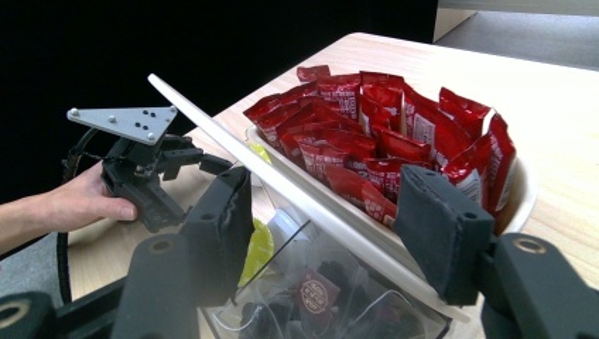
Operator: From where this photo was taken, how far away is the point at [57, 228] in cm?
Robot: 32.1
Operator: the depth at the white tray seen at [524, 185] in cm?
Robot: 12.4
Operator: hey which is further back, the point at [562, 20] or the point at [311, 189]
Robot: point at [562, 20]
Operator: Estimate the camera's range to the point at [264, 310]. Use cm.
Robot: 16.0
Operator: Distance of the point at [479, 250] from the lens in cm?
Robot: 7.3
Operator: checking depth order, the point at [130, 137] or the point at [366, 95] nearer the camera?
Robot: point at [366, 95]
